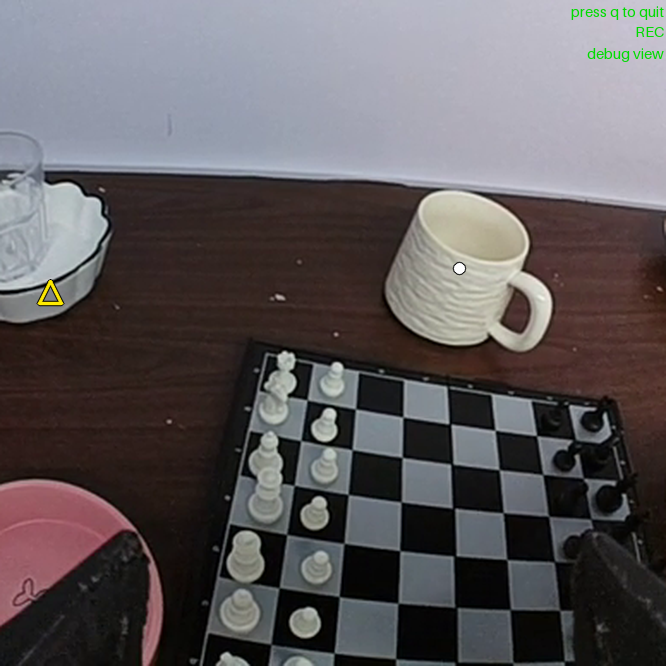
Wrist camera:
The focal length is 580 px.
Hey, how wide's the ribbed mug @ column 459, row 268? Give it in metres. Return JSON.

{"value_m": 0.124}

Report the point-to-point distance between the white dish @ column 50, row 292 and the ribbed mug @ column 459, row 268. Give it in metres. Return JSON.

{"value_m": 0.287}

